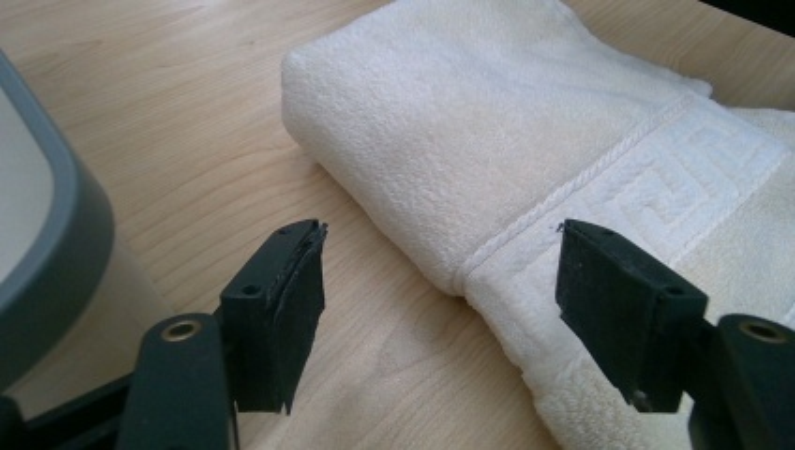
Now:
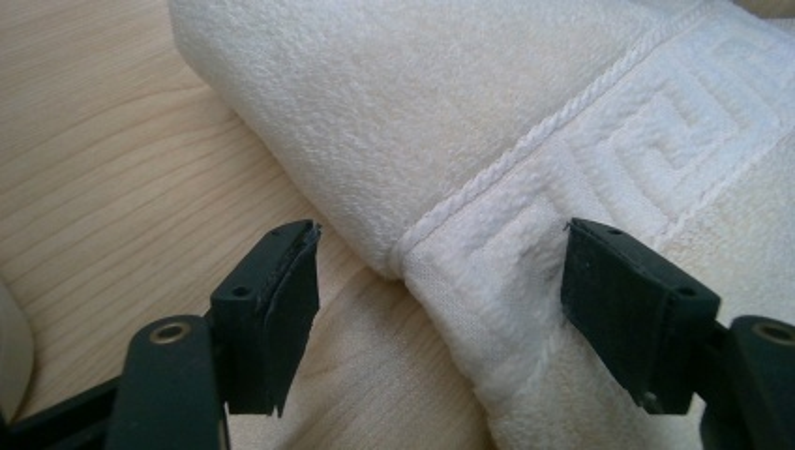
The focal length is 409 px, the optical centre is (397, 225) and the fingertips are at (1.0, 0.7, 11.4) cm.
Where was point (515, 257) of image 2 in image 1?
[549, 279]
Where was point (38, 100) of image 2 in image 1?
[168, 156]
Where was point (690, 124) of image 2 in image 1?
[673, 191]
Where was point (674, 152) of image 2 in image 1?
[663, 211]
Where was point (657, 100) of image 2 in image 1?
[647, 173]
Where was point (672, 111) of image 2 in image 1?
[659, 181]
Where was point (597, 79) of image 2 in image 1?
[602, 158]
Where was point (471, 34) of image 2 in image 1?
[512, 124]
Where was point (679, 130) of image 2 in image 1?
[666, 195]
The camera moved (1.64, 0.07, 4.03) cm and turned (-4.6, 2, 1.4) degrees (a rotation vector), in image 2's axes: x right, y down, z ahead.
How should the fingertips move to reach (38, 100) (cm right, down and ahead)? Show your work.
Same point in image 1: (168, 156)
Lens distortion: small
With the camera's turn undone = (168, 156) rotated by (4.6, -2, -1.4) degrees = (143, 126)
Shift in x = 143 - 38 = 105 px
Pixels from centre = 143 - 397 = -254 px
Depth = (focal length * move right - pixels from centre * move ahead) / shift = (409 * 1.64 - (-254) * 4.03) / 105 = (670.76 - (-1023.62)) / 105 = 1694.38 / 105 = 16.1 cm
Right of the camera: about -14.3 cm
Down from the camera: about -5.0 cm
From the fingertips = (right, down, depth) - fingertips = (-14.3, -5.0, 16.1) - (1.0, 0.7, 11.4) = (-15.3, -5.7, 4.7) cm
Between the fingers? no
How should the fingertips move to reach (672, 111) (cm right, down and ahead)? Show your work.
Same point in image 1: (659, 181)
Lens distortion: small
With the camera's turn undone = (659, 181) rotated by (4.6, -2, -1.4) degrees = (641, 143)
Shift in y = 143 - 111 = 32 px
Pixels from centre = 143 - 225 = -82 px
Depth = (focal length * move down - pixels from centre * move ahead) / shift = (409 * 0.07 - (-82) * 4.03) / 32 = (28.63 - (-330.46)) / 32 = 359.09 / 32 = 11.2 cm
Right of the camera = (x - centre x) * depth / focal length = (672 - 397) * 11.2 / 409 = 7.5 cm
Down from the camera = (y - centre y) * depth / focal length = (111 - 225) * 11.2 / 409 = -3.1 cm
From the fingertips = (right, down, depth) - fingertips = (7.5, -3.1, 11.2) - (1.0, 0.7, 11.4) = (6.5, -3.8, -0.2) cm
Between the fingers? no
